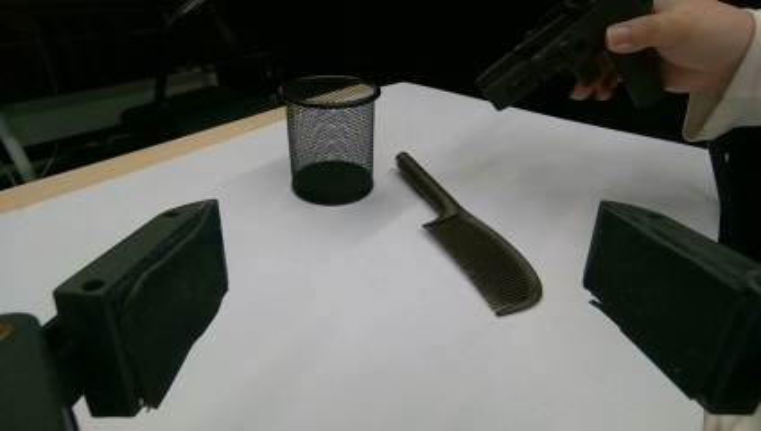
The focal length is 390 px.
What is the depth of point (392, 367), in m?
0.23
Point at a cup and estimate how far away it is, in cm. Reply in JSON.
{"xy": [313, 105], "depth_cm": 31.2}
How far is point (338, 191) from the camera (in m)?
0.36
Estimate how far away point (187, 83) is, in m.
1.58
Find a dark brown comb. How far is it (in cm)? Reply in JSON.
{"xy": [498, 268], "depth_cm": 29.5}
